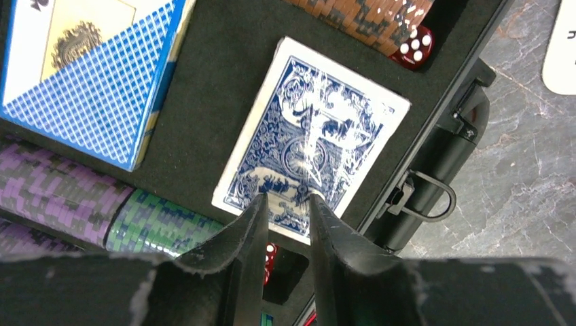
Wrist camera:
Could you tell me how far apart the loose blue-backed card deck near 319,129 and the boxed blue deck near 95,75 really are? In centimetres, please. Return JSON.

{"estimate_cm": 10.3}

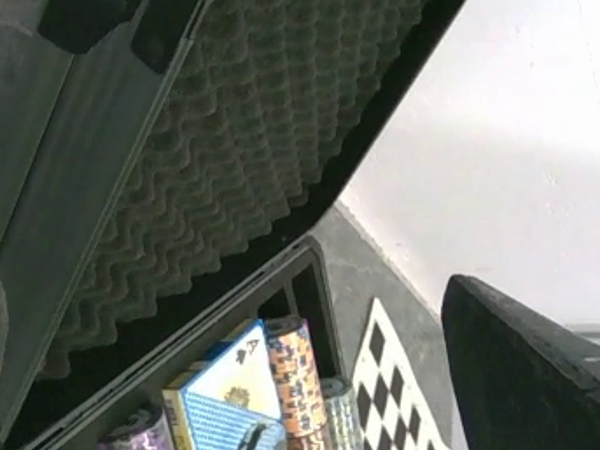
Could you tell me how far apart the lid near 249,123 and pixel 219,128 really are? In centimetres, please. Return JSON.

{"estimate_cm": 3.0}

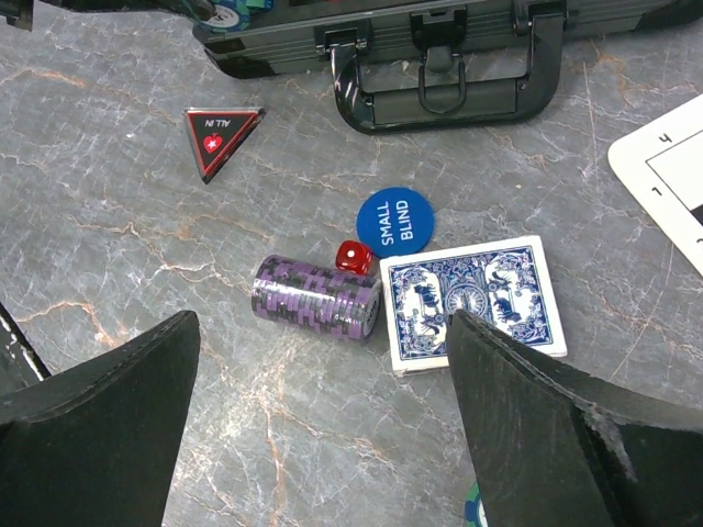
Could you tell me how far apart pixel 419,505 and pixel 4,283 really are? In centimetres, please. Return JSON.

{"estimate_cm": 33.8}

